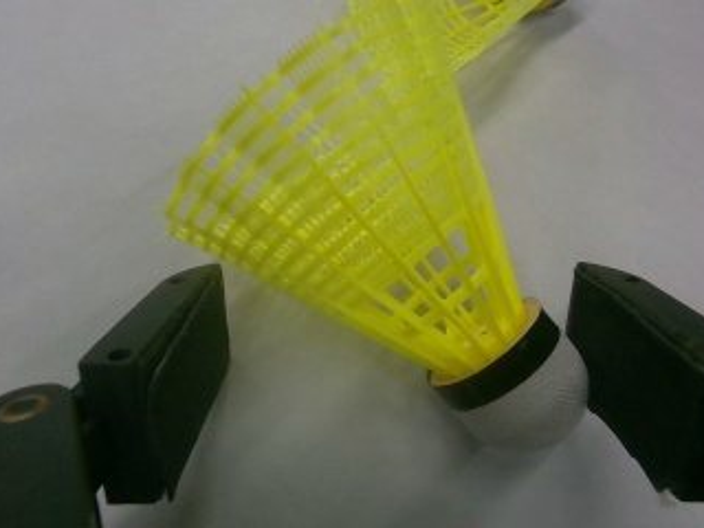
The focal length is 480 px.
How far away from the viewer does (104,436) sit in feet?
0.206

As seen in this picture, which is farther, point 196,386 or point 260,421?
point 260,421

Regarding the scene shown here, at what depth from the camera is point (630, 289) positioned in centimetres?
7.9

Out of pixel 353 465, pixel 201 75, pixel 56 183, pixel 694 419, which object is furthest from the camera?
pixel 201 75

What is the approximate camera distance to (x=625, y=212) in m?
0.137

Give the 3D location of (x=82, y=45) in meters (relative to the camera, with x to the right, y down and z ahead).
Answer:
(-0.080, -0.065, 0.140)

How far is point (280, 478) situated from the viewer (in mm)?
96

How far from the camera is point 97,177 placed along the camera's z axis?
121 mm

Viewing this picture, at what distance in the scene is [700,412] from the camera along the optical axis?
6.0 cm

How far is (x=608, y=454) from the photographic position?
0.106 meters

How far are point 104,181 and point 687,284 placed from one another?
156 millimetres

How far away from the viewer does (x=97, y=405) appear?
6.2cm

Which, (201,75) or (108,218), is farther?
(201,75)

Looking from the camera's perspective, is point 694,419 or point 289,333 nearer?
point 694,419

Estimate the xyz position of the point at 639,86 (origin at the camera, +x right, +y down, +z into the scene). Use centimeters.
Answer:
(9.8, -6.0, 16.1)

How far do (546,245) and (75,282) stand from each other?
11.8 cm

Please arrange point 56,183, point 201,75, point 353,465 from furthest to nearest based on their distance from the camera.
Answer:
point 201,75 > point 56,183 > point 353,465

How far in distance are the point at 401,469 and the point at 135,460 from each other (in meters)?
0.056

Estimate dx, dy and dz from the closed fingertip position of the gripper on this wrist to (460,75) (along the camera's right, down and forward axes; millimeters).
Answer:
(26, -68, 39)

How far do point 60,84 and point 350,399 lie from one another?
118 mm

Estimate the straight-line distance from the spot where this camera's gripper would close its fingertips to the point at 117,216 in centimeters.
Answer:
7.0

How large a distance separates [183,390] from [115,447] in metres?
0.012

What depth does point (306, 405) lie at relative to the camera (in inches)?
4.06

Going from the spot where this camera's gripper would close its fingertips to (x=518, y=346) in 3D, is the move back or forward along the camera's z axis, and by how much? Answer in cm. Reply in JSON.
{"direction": "back", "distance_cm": 2.9}

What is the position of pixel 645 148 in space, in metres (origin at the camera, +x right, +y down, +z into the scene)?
(0.092, -0.036, 0.149)

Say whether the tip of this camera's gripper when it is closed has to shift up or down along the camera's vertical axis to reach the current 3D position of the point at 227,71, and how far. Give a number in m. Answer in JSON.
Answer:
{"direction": "up", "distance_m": 0.065}

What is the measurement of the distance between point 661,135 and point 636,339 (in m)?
0.111
